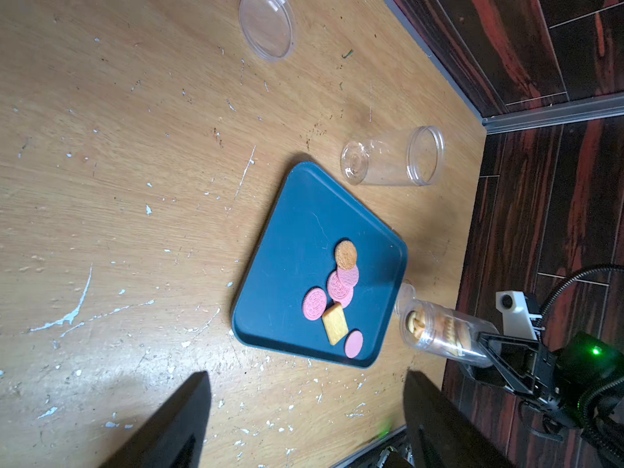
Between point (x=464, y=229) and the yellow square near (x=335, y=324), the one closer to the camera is the yellow square near (x=335, y=324).
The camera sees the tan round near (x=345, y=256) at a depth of 15.5 inches.
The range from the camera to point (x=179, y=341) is 10.2 inches.
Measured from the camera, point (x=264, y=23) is 11.3 inches away.
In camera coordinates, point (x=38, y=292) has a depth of 7.4 inches.
